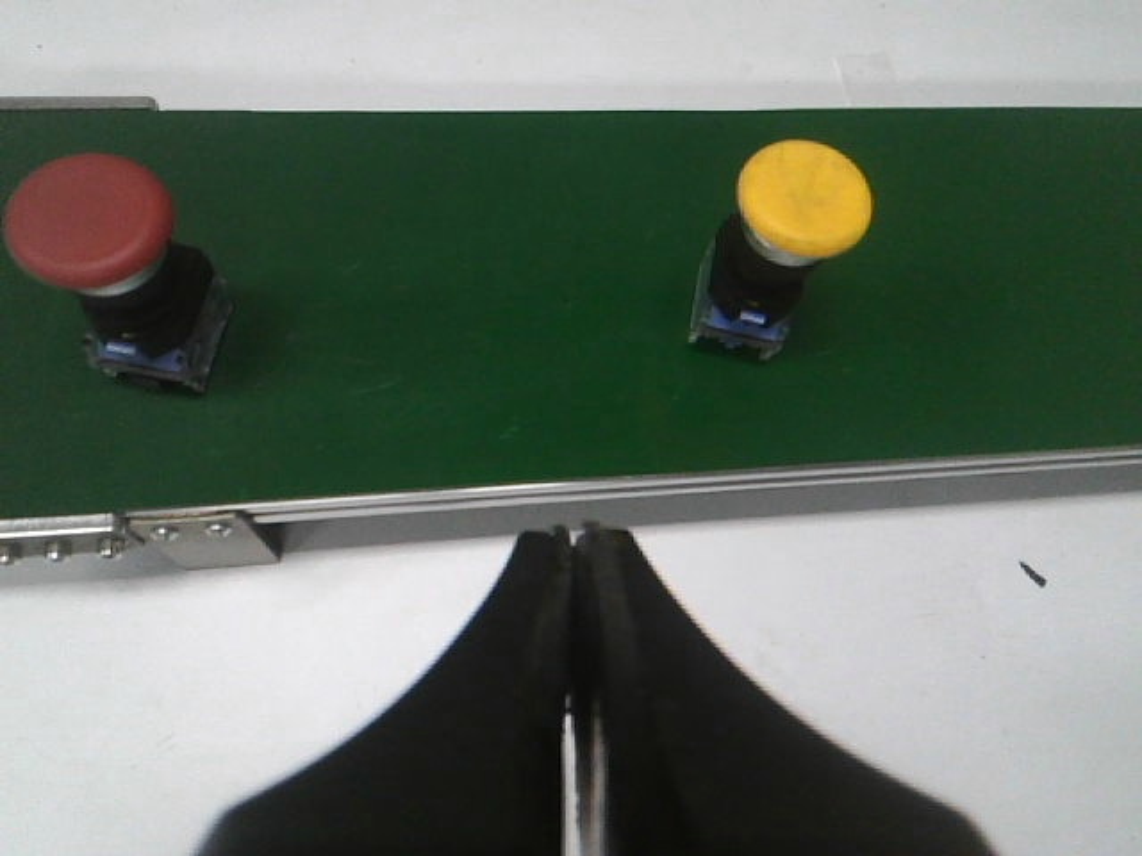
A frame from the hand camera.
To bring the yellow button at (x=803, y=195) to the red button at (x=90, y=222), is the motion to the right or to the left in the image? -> left
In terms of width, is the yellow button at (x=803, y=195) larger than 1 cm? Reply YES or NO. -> YES
